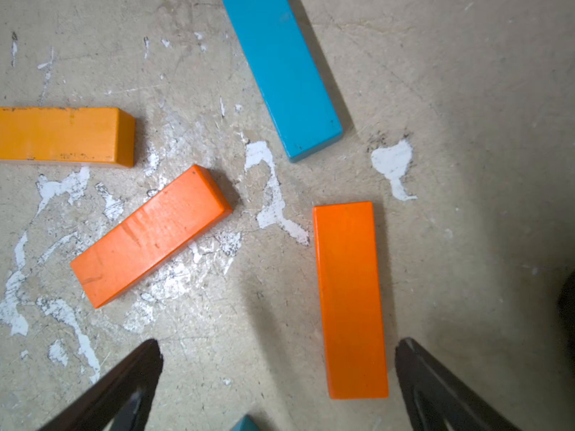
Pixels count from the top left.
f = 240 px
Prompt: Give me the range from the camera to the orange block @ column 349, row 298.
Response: ~120 millimetres.

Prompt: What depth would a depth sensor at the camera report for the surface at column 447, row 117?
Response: ~130 millimetres.

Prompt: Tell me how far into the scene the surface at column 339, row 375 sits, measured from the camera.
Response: ~121 millimetres.

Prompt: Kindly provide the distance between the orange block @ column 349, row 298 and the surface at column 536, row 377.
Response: ~104 millimetres.

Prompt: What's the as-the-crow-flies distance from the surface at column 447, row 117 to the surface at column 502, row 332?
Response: ~107 millimetres.

